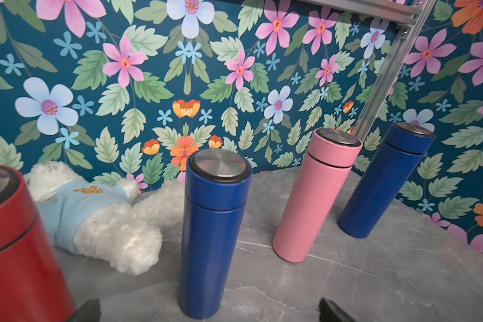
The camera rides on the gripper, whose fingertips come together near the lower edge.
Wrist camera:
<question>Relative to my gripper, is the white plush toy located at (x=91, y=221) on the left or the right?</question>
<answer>left</answer>
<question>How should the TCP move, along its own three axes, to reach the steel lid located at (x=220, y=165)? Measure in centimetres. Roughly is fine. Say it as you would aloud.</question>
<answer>right: one centimetre, then up: one centimetre, then forward: thirteen centimetres</answer>
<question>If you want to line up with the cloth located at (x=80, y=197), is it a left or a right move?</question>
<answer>left</answer>
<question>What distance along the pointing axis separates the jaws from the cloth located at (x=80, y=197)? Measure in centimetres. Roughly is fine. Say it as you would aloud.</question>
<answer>twenty-three centimetres</answer>
